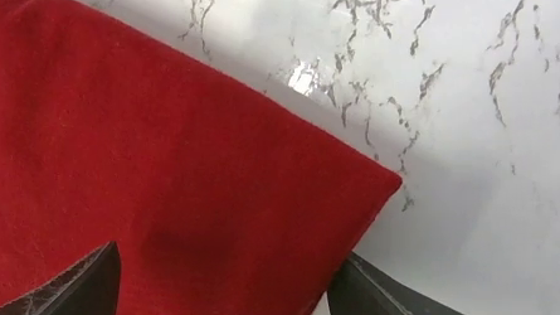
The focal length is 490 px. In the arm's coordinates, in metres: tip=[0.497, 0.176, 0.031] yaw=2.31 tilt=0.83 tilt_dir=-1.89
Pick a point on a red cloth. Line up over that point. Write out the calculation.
Red cloth: pixel (13, 132)
Where the gripper would land: (221, 260)
Offset right in the picture ≈ -0.079 m
Offset up in the picture ≈ 0.037 m
Picture right, in the arm's axes = (cos(yaw), sin(yaw)) = (cos(2.31), sin(2.31)) = (-0.674, 0.739)
Picture up, in the arm's axes = (-sin(yaw), cos(yaw)) = (-0.739, -0.674)
Move = offset right × picture right + offset up × picture up = -0.079 × (-0.674, 0.739) + 0.037 × (-0.739, -0.674) = (0.026, -0.083) m
New position = tip + move = (0.497, 0.176) + (0.026, -0.083) = (0.523, 0.093) m
Length of the move = √(0.026² + (-0.083)²) = 0.087 m
Lined up before moving (within 0.02 m)? 0.087 ≥ 0.02, so no
